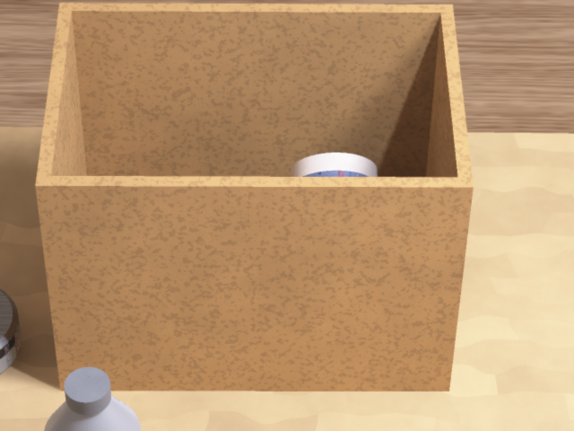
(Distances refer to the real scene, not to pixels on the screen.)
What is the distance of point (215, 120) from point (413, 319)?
24.3 centimetres

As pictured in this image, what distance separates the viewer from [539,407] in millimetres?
1382

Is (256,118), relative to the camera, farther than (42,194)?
Yes

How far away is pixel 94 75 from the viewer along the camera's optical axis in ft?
4.635

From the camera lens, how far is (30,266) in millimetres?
1481

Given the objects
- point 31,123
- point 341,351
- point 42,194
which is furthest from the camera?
point 31,123

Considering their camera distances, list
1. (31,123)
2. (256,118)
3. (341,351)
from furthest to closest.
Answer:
(31,123), (256,118), (341,351)

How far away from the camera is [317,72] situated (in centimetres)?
141.1

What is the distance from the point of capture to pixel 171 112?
1.440m

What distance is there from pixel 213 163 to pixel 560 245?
0.978ft

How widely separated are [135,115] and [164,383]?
21.9cm

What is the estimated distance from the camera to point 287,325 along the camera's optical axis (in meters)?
1.336

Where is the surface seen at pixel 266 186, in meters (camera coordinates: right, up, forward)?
(-0.014, 0.020, 1.234)

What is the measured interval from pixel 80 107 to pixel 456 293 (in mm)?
343

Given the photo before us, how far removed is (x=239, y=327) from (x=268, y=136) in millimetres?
192

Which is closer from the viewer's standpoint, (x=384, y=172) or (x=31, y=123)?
(x=384, y=172)

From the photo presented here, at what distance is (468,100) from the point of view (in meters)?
2.600

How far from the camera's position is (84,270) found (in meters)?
1.293

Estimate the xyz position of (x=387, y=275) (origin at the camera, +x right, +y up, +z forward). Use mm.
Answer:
(73, -43, 1298)

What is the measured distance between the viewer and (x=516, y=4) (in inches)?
108.58

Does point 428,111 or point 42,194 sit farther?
point 428,111

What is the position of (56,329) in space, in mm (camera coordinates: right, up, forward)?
(-171, -84, 1337)

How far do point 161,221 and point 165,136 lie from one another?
212 mm
